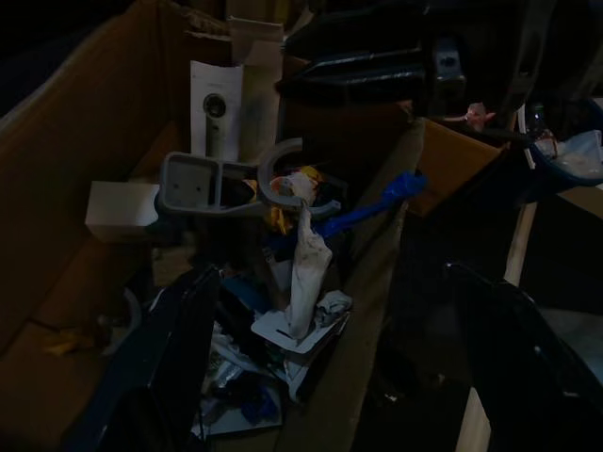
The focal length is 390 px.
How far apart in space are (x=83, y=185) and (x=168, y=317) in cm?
32.0

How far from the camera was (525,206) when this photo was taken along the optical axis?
1087 millimetres

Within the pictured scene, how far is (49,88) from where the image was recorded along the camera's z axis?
0.270 metres

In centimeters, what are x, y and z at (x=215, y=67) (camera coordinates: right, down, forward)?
(-8.3, -14.4, 35.2)

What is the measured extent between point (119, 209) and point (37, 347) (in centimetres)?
13.7

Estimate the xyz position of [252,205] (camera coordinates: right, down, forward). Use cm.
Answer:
(-3.9, -1.4, 28.6)

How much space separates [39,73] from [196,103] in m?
0.126

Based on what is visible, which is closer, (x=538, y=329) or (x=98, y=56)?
(x=538, y=329)

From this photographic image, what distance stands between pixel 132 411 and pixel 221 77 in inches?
13.36

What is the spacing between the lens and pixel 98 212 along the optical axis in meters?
0.338

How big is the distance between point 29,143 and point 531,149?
2.959 ft

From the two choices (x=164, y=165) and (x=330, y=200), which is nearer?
(x=164, y=165)

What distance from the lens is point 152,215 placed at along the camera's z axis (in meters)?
0.339

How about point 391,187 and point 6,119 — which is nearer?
point 6,119

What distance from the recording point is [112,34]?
0.316m

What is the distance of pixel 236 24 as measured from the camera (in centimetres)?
33.8

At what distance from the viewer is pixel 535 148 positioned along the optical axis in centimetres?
83.9

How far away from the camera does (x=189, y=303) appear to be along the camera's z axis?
8.4 cm

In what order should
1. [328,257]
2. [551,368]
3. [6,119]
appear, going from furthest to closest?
[328,257], [6,119], [551,368]

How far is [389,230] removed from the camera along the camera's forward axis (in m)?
0.319

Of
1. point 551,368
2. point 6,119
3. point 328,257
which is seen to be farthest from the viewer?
point 328,257

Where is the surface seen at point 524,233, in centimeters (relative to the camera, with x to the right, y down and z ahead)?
(59.5, 2.4, 104.8)

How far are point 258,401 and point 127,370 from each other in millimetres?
302
